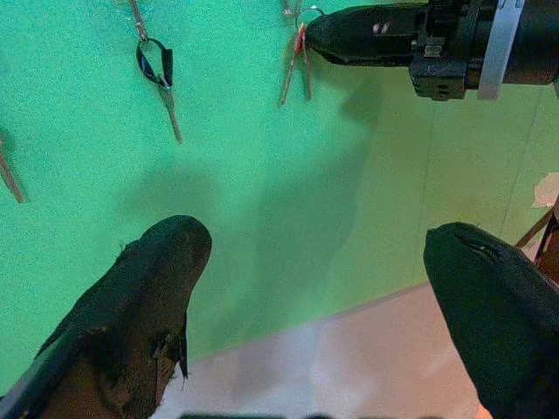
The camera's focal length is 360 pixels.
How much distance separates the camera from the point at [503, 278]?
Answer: 7.0 centimeters
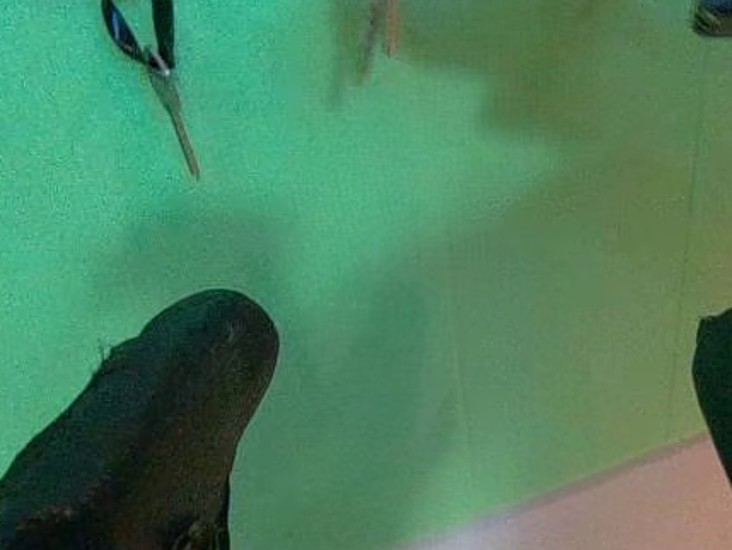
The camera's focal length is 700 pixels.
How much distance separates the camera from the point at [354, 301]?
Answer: 27.4 centimeters
